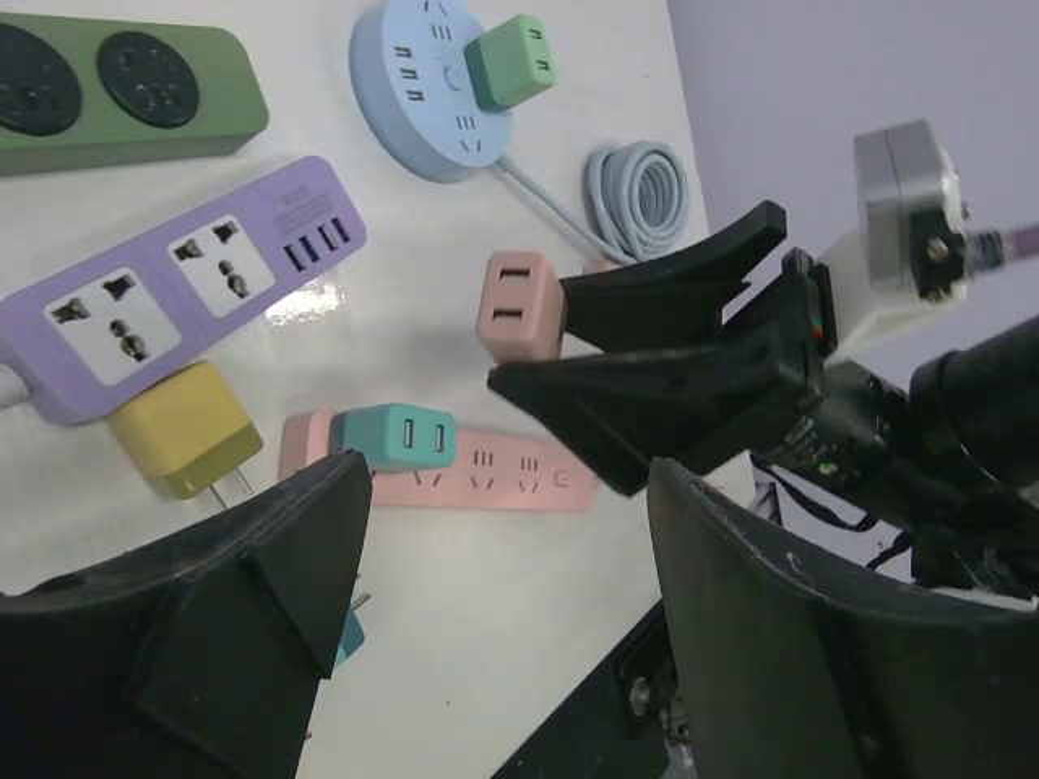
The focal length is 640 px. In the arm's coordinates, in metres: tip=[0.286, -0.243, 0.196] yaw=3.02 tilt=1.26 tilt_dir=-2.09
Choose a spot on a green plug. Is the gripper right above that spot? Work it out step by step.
Green plug: pixel (510, 57)
Where the gripper would land: (203, 479)
Error right in the picture ≈ 0.134 m
Error up in the picture ≈ 0.251 m
Picture right, in the arm's axes = (cos(yaw), sin(yaw)) = (cos(3.02), sin(3.02)) = (-0.993, 0.121)
Picture up, in the arm's axes = (-sin(yaw), cos(yaw)) = (-0.121, -0.993)
Move = error right × picture right + error up × picture up = 0.134 × (-0.993, 0.121) + 0.251 × (-0.121, -0.993) = (-0.163, -0.233) m
Goal = tip + move = (0.286, -0.243) + (-0.163, -0.233) = (0.123, -0.476) m
Distance to move = √((-0.163)² + (-0.233)²) = 0.284 m
Lined up (within 0.02 m)? 0.284 ≥ 0.02, so no
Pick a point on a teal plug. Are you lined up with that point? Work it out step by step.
Teal plug: pixel (398, 437)
Where the gripper would land: (203, 479)
Error right in the picture ≈ 0.060 m
Error up in the picture ≈ 0.019 m
Picture right, in the arm's axes = (cos(yaw), sin(yaw)) = (cos(3.02), sin(3.02)) = (-0.993, 0.121)
Picture up, in the arm's axes = (-sin(yaw), cos(yaw)) = (-0.121, -0.993)
Move = error right × picture right + error up × picture up = 0.060 × (-0.993, 0.121) + 0.019 × (-0.121, -0.993) = (-0.062, -0.012) m
Goal = tip + move = (0.286, -0.243) + (-0.062, -0.012) = (0.224, -0.255) m
Distance to move = √((-0.062)² + (-0.012)²) = 0.063 m
Lined up (within 0.02 m)? 0.063 ≥ 0.02, so no
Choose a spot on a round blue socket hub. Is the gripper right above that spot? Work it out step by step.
Round blue socket hub: pixel (409, 72)
Where the gripper would land: (203, 479)
Error right in the picture ≈ 0.087 m
Error up in the picture ≈ 0.229 m
Picture right, in the arm's axes = (cos(yaw), sin(yaw)) = (cos(3.02), sin(3.02)) = (-0.993, 0.121)
Picture up, in the arm's axes = (-sin(yaw), cos(yaw)) = (-0.121, -0.993)
Move = error right × picture right + error up × picture up = 0.087 × (-0.993, 0.121) + 0.229 × (-0.121, -0.993) = (-0.114, -0.217) m
Goal = tip + move = (0.286, -0.243) + (-0.114, -0.217) = (0.172, -0.460) m
Distance to move = √((-0.114)² + (-0.217)²) = 0.245 m
Lined up (within 0.02 m)? 0.245 ≥ 0.02, so no
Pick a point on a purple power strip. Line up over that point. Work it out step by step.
Purple power strip: pixel (297, 215)
Where the gripper would land: (203, 479)
Error right in the picture ≈ 0.027 m
Error up in the picture ≈ 0.121 m
Picture right, in the arm's axes = (cos(yaw), sin(yaw)) = (cos(3.02), sin(3.02)) = (-0.993, 0.121)
Picture up, in the arm's axes = (-sin(yaw), cos(yaw)) = (-0.121, -0.993)
Move = error right × picture right + error up × picture up = 0.027 × (-0.993, 0.121) + 0.121 × (-0.121, -0.993) = (-0.041, -0.117) m
Goal = tip + move = (0.286, -0.243) + (-0.041, -0.117) = (0.245, -0.360) m
Distance to move = √((-0.041)² + (-0.117)²) = 0.124 m
Lined up to begin with (within 0.02 m)? 0.124 ≥ 0.02, so no
